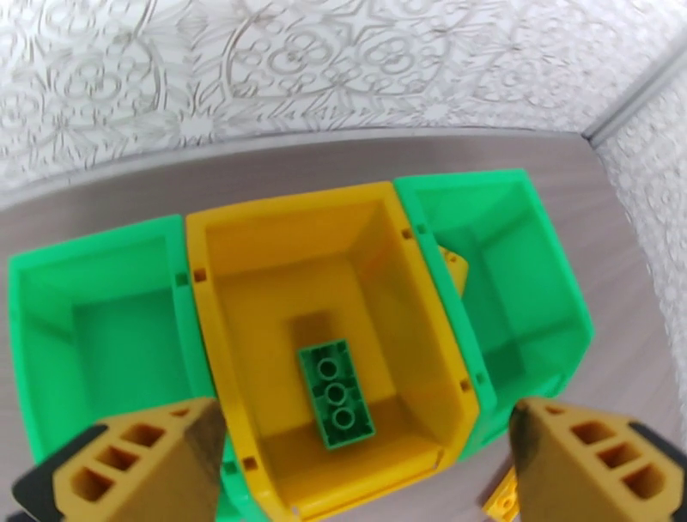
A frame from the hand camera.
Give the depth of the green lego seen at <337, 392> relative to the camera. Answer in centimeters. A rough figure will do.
21 centimeters
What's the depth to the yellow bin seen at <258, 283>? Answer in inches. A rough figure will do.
9 inches
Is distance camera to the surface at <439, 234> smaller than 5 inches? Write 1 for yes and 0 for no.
0
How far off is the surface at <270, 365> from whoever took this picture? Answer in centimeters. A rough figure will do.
22 centimeters
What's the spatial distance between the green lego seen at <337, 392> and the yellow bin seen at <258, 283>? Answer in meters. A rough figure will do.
0.09 meters
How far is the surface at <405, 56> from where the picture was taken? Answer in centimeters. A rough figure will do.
27 centimeters
